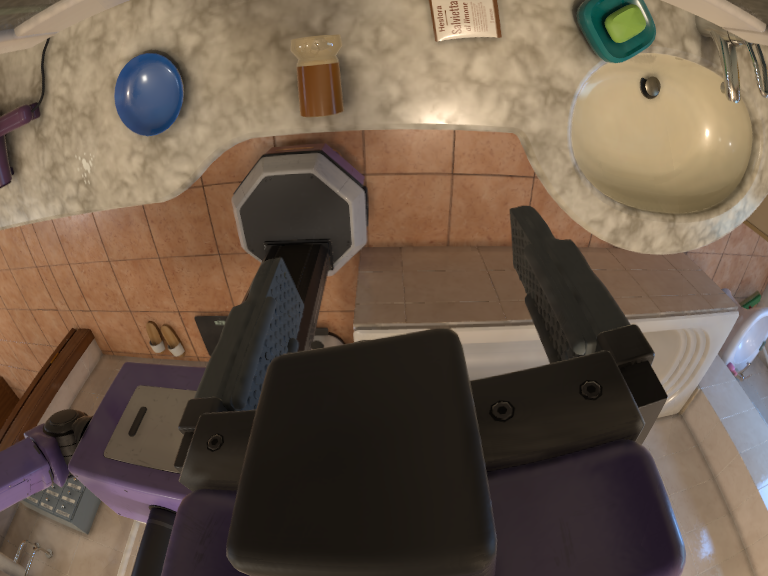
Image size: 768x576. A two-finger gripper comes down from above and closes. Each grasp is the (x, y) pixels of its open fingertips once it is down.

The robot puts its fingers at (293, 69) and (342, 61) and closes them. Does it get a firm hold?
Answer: Yes

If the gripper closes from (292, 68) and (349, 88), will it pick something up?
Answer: Yes

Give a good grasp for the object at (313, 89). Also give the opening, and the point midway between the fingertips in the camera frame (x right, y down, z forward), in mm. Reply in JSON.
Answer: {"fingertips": [[292, 79], [348, 73]], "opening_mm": 80, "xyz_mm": [-89, -295, 468]}

